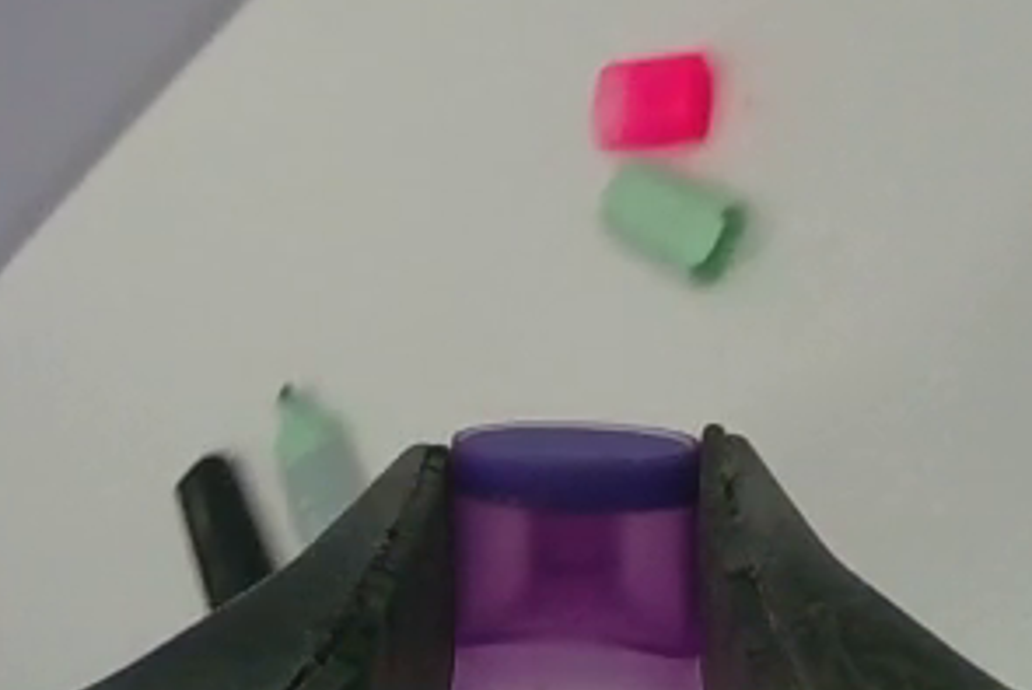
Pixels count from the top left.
**Question:** The pink cap at (655, 99) and the translucent purple pen cap at (578, 583): which one is nearer to the camera? Tell me briefly.
**Answer:** The translucent purple pen cap is the nearer one.

**Question:** the pink cap at (655, 99), width
Round it. Tell me briefly.
**Answer:** About 0.03 m across.

**Question:** Checking: how far is the green cap at (676, 222) from my camera right now? Round it. Tell me briefly.
**Answer:** Maybe 0.36 m.

